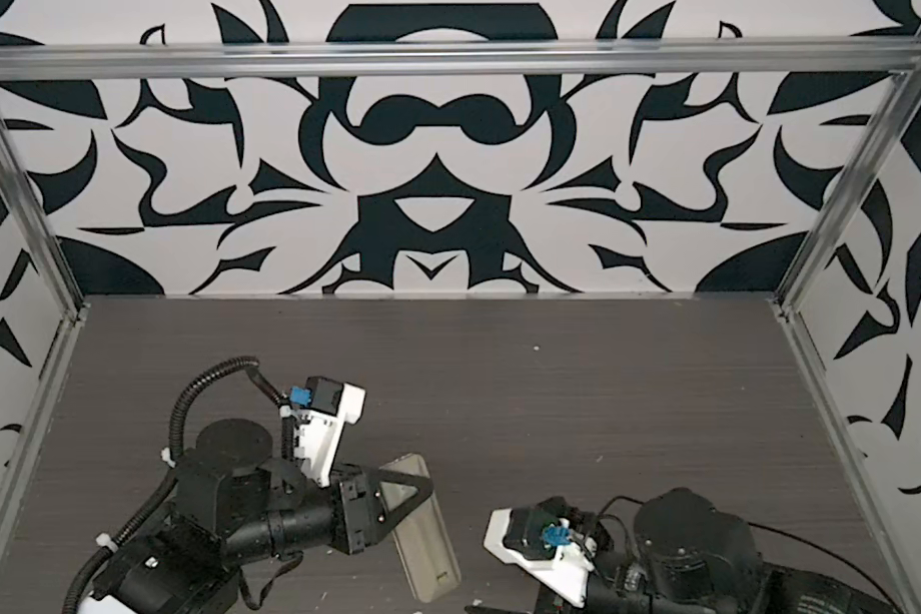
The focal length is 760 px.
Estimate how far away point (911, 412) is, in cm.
99.7
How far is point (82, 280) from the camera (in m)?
1.253
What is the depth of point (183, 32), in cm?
93.6
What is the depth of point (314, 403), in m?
0.642
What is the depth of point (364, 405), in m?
0.656
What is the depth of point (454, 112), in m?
1.022
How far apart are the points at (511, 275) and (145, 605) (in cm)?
85.3
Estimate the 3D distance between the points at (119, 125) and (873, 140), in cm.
102.4
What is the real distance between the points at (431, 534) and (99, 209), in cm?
76.0
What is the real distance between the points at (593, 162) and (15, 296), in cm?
86.0
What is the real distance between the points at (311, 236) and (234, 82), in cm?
26.2
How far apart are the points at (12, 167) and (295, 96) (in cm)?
41.1
